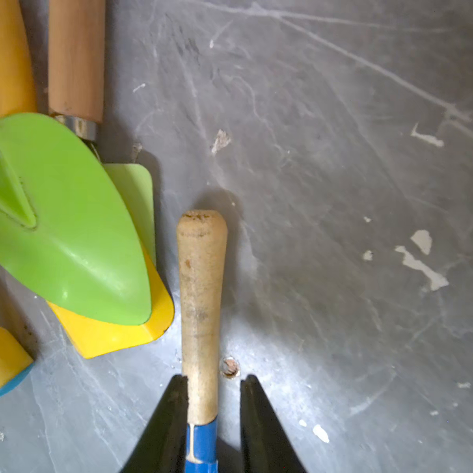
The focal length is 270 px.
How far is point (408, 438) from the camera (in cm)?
12.0
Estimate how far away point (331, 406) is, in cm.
12.6
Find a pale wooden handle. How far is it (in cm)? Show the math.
Location: (202, 227)
Endpoints: (202, 210), (202, 425)
Span in pixels = 425 - 210 = 215 px
True span ≈ 9.1 cm
Depth = focal length · true span / span in pixels = 270 · 9.1 / 215 = 11.4 cm
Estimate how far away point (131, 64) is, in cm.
13.2
